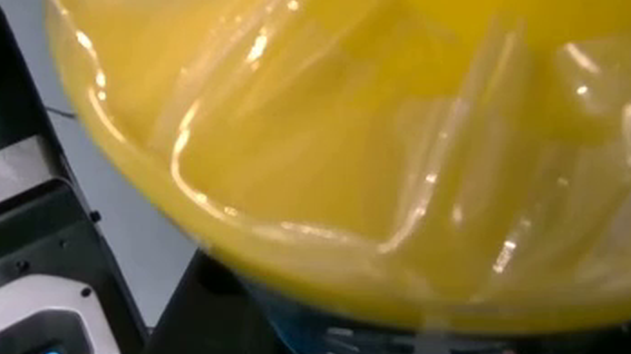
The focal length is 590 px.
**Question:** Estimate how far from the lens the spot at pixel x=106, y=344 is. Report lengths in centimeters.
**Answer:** 45

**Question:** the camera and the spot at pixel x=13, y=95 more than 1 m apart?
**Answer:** No.

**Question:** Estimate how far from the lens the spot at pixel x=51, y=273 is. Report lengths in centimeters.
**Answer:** 50

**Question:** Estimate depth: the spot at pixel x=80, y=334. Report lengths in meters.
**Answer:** 0.46

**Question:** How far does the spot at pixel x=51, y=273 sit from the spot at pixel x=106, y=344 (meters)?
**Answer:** 0.09

